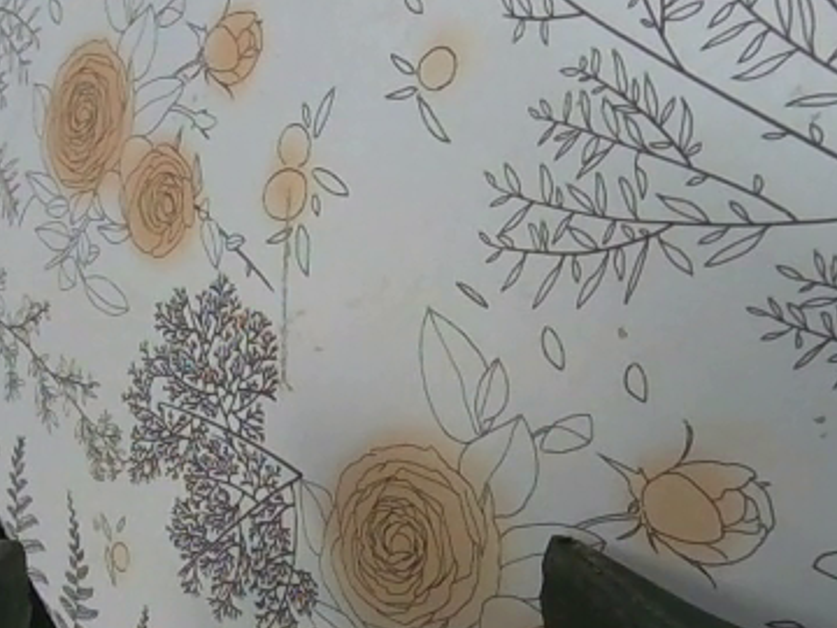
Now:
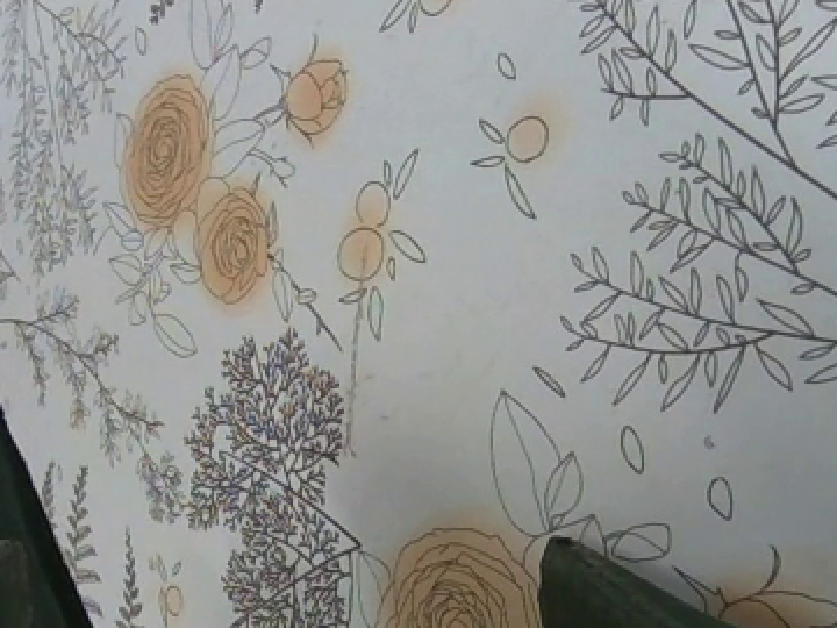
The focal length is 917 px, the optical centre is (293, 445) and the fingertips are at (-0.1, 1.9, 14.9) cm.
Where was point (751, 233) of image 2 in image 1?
[647, 134]
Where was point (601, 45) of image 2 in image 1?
out of view
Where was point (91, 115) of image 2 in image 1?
[8, 87]
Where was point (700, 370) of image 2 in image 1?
[610, 266]
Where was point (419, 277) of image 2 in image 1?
[343, 210]
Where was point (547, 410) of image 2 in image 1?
[472, 321]
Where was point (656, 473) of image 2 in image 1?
[576, 367]
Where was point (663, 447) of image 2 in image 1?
[581, 342]
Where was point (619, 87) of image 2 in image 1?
[519, 11]
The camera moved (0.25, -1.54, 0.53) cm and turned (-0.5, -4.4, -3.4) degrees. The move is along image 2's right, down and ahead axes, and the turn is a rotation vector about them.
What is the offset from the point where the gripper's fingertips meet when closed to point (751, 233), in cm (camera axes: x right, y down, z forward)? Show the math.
Match in image 1: (647, 134)
Lens distortion: small
Corrected for the turn = (647, 134) rotated by (0.5, 4.4, 3.4) degrees = (751, 139)
Parallax in y = 139 - 233 = -94 px
Pixels from centre = 139 - 445 = -306 px
Depth = (focal length × move down - pixels from centre × move ahead) / parallax = (917 × (-1.54) - (-306) × 0.53) / (-94) = (-1412.18 - (-162.18)) / (-94) = -1250 / (-94) = 13.3 cm
Right of the camera = (x - centre x) × depth / focal length = (751 - 293) × 13.3 / 917 = 6.6 cm
Down from the camera = (y - centre y) × depth / focal length = (233 - 445) × 13.3 / 917 = -3.1 cm
From the fingertips = (right, down, depth) - fingertips = (6.6, -3.1, 13.3) - (-0.1, 1.9, 14.9) = (6.7, -5.0, -1.6) cm
Between the fingers? no
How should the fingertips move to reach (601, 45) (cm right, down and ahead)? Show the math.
Match in image 1: out of view, so can't triangulate
Estimated depth ≈ 14.8 cm
Right of the camera = (x - centre x) × depth / focal length = (601 - 293) × 14.8 / 917 = 5.0 cm
Down from the camera = (y - centre y) × depth / focal length = (45 - 445) × 14.8 / 917 = -6.5 cm
From the fingertips = (right, down, depth) - fingertips = (5.0, -6.5, 14.8) - (-0.1, 1.9, 14.9) = (5.1, -8.4, -0.1) cm
Between the fingers? no
